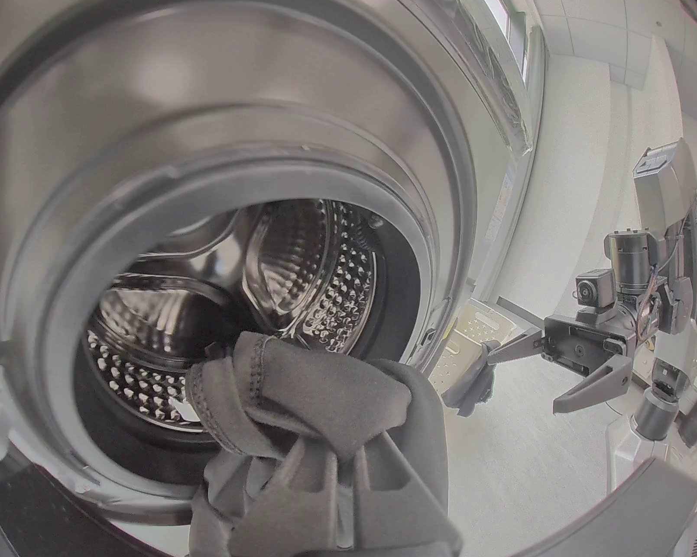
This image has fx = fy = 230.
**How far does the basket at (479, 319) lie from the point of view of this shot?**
About 869 millimetres

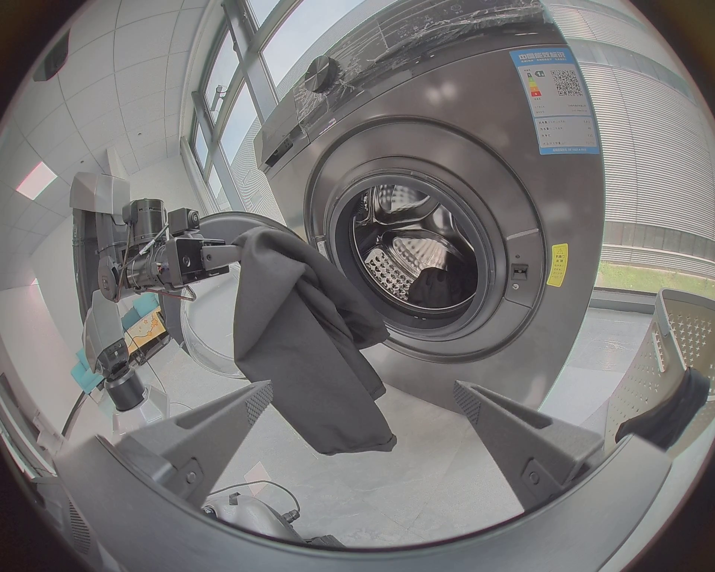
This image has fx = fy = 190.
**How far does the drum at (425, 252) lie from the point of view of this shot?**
About 580 millimetres

